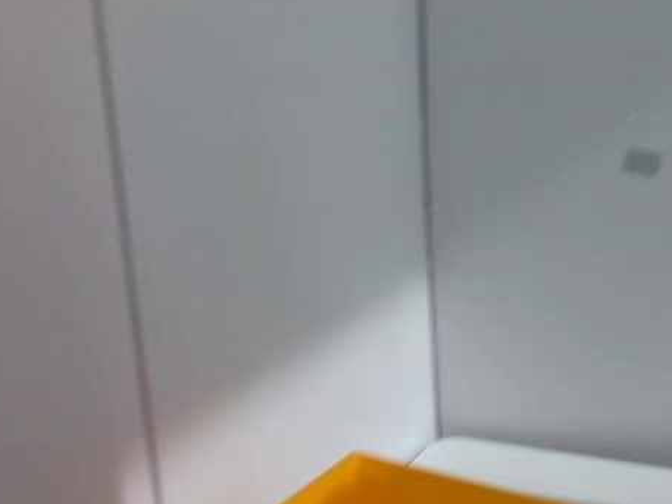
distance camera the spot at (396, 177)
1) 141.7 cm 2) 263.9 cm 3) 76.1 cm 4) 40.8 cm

3

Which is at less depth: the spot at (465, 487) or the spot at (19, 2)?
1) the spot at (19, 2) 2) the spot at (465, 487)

1

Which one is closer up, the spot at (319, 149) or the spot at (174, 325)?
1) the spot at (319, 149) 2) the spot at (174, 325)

2

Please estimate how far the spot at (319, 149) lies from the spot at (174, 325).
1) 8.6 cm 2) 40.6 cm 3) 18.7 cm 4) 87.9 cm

3

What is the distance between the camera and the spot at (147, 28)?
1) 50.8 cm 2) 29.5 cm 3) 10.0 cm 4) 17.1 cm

1

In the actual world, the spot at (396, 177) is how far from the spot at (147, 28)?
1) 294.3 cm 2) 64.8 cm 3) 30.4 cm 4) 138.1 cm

3

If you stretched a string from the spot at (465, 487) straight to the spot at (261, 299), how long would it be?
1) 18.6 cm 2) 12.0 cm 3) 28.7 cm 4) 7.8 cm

1

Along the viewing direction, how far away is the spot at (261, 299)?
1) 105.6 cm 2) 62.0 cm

2

